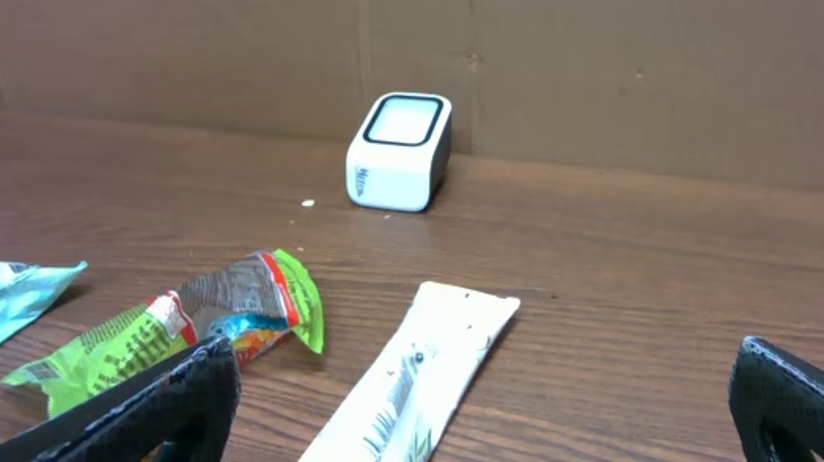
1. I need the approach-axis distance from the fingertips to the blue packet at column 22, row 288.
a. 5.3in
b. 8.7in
b
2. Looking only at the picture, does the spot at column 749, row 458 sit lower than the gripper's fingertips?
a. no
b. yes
b
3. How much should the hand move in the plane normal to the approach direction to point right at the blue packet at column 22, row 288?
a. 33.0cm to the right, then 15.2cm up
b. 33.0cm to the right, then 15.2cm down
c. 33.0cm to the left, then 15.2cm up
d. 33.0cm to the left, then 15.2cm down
d
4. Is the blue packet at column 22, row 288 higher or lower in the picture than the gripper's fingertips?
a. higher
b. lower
a
